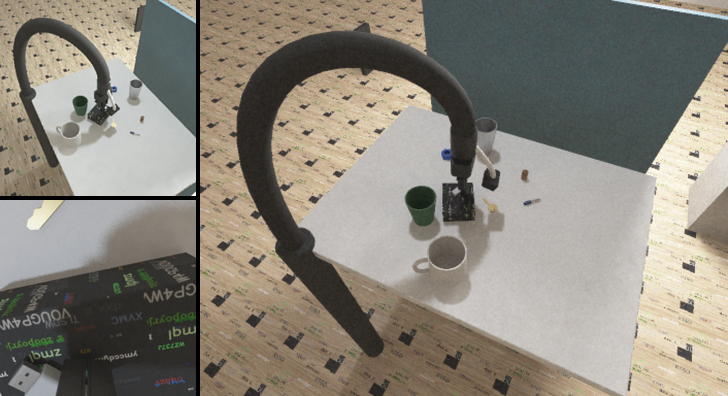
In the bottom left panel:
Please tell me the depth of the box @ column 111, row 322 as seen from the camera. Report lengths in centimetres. 8.4
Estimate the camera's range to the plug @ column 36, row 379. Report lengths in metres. 0.087
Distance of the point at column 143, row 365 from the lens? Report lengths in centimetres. 9.4
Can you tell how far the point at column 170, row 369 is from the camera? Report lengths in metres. 0.095
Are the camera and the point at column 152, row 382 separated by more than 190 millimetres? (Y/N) N.
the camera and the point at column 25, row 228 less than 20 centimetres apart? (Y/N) Y.
